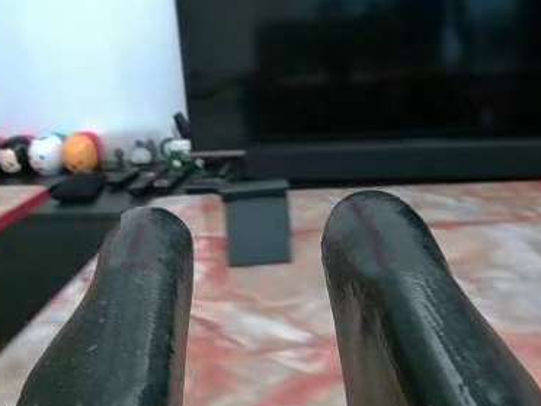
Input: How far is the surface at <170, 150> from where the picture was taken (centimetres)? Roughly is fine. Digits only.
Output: 159
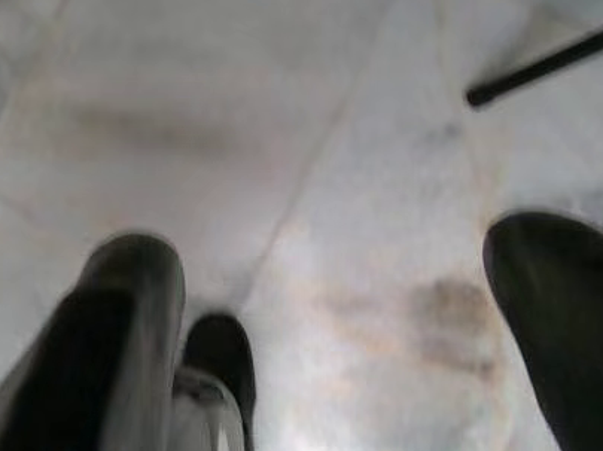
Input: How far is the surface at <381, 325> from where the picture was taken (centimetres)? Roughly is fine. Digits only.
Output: 64
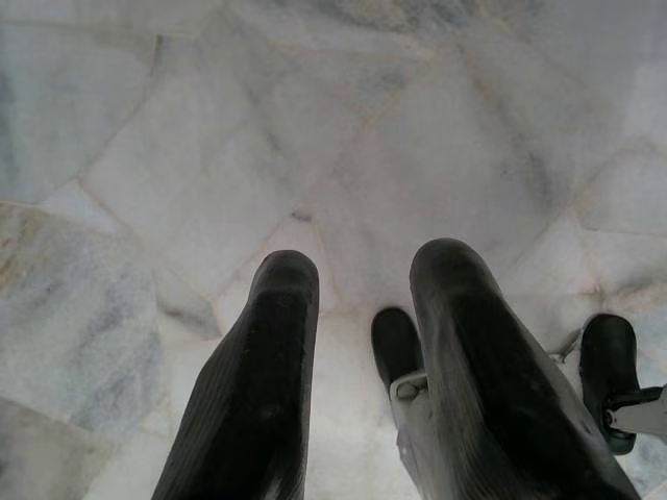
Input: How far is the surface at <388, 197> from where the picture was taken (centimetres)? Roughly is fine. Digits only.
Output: 66
